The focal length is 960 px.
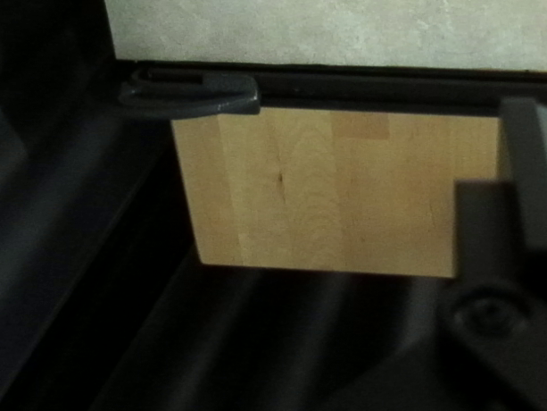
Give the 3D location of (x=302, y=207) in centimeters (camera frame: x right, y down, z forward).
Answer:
(2.0, 0.1, 62.1)

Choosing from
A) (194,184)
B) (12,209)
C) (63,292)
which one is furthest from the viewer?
(63,292)

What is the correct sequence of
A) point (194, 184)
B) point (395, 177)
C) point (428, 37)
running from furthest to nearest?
point (194, 184), point (395, 177), point (428, 37)

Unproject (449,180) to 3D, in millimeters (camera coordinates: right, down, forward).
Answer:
(108, -15, 578)

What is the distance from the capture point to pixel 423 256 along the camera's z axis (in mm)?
615

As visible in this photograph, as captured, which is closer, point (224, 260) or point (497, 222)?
point (497, 222)

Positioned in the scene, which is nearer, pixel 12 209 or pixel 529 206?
pixel 529 206

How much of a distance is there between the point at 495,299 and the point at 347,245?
0.52 meters

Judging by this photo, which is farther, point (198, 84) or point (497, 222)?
point (198, 84)

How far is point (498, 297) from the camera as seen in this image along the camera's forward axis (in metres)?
0.11

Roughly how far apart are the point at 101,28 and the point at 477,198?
0.52 metres

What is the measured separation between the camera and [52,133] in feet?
2.86

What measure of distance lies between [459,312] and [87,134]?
34.06 inches

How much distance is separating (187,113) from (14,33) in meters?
0.28

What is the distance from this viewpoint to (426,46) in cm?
52.6

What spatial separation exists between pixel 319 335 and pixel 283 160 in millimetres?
336

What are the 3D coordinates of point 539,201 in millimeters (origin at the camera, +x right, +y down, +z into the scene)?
(32, 0, 114)

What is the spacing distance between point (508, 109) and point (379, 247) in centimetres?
49.1

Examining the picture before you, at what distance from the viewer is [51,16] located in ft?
2.71

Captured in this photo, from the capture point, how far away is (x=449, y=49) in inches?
20.61

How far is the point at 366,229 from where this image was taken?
24.24 inches

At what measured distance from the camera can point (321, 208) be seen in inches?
24.28

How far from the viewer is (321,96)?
0.55 meters
